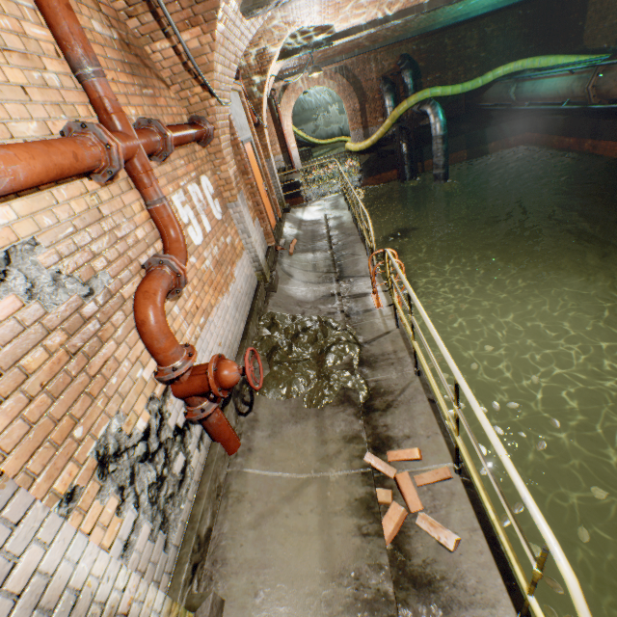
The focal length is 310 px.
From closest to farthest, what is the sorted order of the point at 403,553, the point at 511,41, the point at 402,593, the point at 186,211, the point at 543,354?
the point at 402,593 < the point at 403,553 < the point at 186,211 < the point at 543,354 < the point at 511,41

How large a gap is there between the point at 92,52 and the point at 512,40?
825 inches

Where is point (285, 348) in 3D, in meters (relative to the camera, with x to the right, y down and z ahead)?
(-0.32, 0.57, 4.42)

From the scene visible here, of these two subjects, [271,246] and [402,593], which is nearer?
[402,593]

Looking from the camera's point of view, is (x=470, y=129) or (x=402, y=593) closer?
(x=402, y=593)

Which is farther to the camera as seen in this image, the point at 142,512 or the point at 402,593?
the point at 402,593

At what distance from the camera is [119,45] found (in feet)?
9.75

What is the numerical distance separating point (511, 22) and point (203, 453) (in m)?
22.2

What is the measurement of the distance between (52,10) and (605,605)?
10.4 m

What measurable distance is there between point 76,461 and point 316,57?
46.1ft

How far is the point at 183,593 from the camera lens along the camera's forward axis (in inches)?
81.8

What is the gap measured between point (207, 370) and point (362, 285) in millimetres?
4141

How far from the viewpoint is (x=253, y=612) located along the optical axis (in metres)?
2.18

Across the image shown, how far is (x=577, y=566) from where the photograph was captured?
5723 millimetres

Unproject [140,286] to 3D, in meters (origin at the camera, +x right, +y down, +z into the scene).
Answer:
(-1.30, -0.17, 2.38)

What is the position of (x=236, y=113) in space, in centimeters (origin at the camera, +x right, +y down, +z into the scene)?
(-159, -433, 684)

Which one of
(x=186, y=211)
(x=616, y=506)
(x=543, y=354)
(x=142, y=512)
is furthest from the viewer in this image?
(x=543, y=354)

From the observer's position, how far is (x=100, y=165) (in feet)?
6.98

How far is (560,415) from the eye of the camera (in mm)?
8156

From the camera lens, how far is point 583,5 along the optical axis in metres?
13.5

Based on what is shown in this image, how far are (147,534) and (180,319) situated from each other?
1676 millimetres

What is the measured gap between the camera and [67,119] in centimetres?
213

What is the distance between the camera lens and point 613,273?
11.4m
